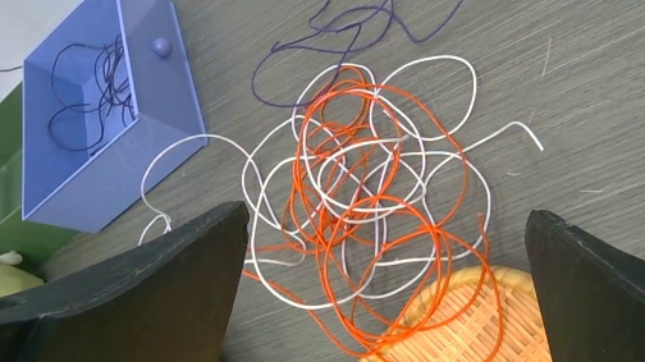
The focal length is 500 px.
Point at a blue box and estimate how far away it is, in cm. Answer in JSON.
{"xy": [77, 187], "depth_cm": 44.4}
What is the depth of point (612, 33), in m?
0.309
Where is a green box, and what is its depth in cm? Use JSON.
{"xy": [5, 233], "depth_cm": 48.9}
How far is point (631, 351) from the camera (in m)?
0.084
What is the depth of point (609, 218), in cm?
27.6
